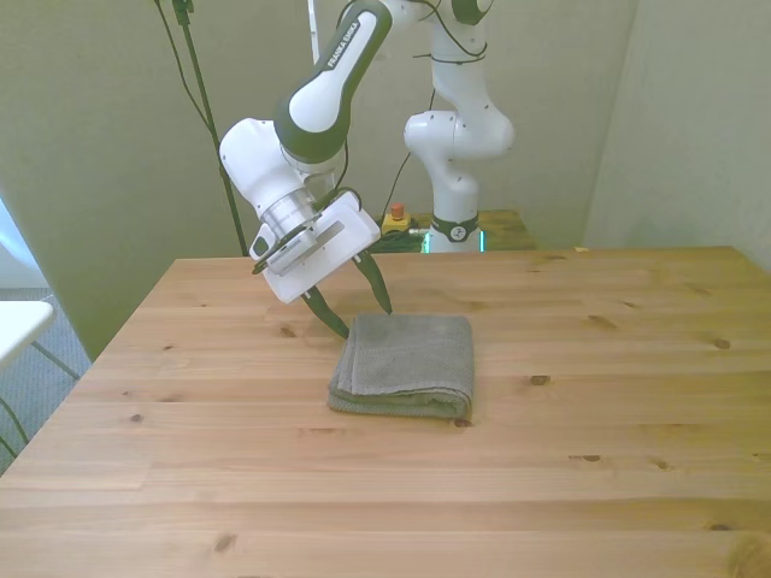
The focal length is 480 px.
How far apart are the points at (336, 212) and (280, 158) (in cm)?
11.7
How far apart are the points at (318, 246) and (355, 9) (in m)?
0.329
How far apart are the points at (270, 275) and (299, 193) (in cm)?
13.9
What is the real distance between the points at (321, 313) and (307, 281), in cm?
5.6
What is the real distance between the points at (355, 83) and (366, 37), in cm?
7.0
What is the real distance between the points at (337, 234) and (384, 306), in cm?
12.5
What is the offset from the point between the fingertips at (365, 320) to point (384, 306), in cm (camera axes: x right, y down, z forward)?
3.0, -2.3, -3.1
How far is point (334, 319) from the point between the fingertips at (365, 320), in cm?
5.0
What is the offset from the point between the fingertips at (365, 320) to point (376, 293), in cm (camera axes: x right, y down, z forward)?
1.7, -4.3, -3.3
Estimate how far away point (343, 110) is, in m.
0.617
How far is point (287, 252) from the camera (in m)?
0.715
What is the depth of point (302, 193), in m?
0.689
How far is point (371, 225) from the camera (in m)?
0.675
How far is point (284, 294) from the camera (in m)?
0.742
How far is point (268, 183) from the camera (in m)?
0.672
